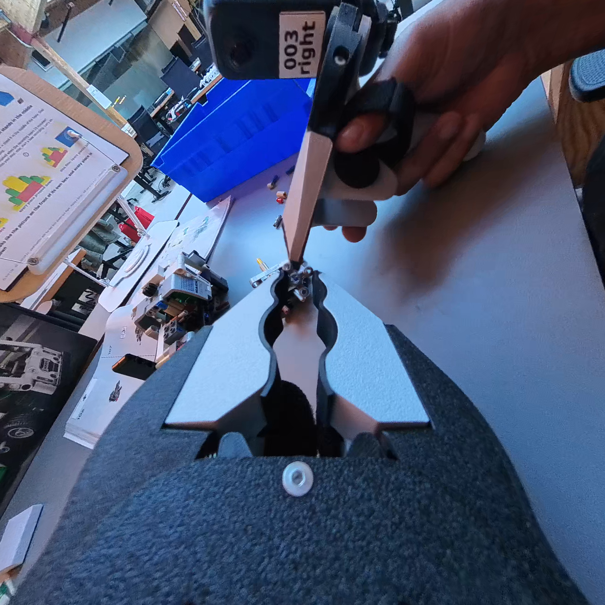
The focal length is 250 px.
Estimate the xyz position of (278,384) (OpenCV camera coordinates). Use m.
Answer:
(-0.008, 0.026, 0.082)

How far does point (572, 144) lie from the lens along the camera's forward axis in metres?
0.599

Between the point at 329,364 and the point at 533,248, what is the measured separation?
14.3 cm

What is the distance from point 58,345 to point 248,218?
0.368 meters

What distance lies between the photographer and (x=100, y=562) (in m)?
0.040

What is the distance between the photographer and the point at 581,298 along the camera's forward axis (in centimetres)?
11.9

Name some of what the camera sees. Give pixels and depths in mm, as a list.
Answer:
- grey table (458, 294): 151 mm
- blue bin (235, 141): 372 mm
- booklet (196, 229): 449 mm
- set box (32, 376): 374 mm

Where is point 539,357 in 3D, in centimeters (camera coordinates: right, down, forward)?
(10.9, 2.5, 11.7)

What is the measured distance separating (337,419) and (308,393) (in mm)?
104

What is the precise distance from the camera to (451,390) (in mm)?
72

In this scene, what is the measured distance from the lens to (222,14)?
0.507 feet

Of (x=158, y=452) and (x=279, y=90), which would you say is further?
(x=279, y=90)

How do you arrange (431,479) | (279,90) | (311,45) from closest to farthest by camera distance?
1. (431,479)
2. (311,45)
3. (279,90)

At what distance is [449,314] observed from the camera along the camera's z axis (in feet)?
0.485

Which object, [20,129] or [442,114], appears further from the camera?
[20,129]

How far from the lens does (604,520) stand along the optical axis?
3.42 inches

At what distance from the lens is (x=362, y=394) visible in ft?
0.232

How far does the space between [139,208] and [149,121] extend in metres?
1.493
